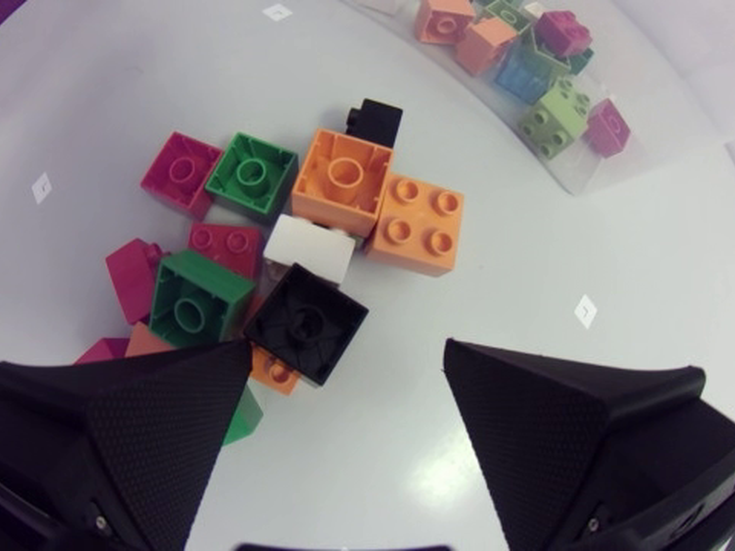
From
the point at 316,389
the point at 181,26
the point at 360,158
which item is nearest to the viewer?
the point at 360,158

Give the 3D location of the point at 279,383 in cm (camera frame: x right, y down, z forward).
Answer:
(-3.4, 4.3, 12.9)

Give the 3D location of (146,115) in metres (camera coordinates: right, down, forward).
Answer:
(-0.131, -0.094, 0.160)

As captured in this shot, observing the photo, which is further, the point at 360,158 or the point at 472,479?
the point at 472,479

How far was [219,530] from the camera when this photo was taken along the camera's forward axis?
13.1 cm

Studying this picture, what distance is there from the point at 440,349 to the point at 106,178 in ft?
0.668

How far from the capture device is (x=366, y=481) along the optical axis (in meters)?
0.148

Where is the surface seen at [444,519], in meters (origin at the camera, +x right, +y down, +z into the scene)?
(0.042, 0.131, 0.149)

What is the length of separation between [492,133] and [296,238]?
140 mm

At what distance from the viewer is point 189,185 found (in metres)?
0.138

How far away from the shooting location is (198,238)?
0.135 metres

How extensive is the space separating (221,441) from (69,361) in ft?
0.422

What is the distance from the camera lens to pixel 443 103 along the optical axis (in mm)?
189

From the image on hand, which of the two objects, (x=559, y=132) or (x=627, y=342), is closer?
(x=559, y=132)

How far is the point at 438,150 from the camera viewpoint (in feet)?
0.598

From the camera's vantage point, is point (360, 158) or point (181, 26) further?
point (181, 26)

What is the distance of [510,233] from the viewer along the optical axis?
180 millimetres

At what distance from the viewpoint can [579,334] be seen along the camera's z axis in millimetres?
178

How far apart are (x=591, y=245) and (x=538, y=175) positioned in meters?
0.057

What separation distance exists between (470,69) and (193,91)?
0.548 ft

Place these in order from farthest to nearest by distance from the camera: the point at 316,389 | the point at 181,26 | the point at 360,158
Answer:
the point at 181,26 → the point at 316,389 → the point at 360,158

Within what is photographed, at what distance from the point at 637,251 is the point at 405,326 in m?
0.186

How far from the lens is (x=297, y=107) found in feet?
0.571
